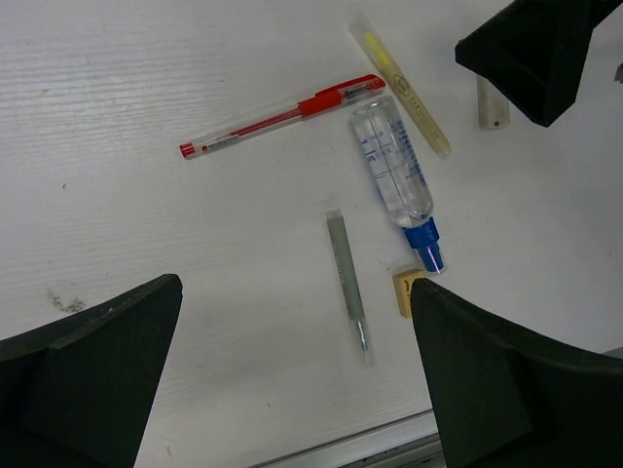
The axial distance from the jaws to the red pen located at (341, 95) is 16 cm.
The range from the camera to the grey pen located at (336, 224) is 27 cm.
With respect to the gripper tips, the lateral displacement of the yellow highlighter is 4 cm right.
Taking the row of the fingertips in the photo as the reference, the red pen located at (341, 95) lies above it.
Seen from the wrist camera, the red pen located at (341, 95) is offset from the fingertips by 3 cm right.
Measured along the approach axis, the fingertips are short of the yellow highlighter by 20 cm.
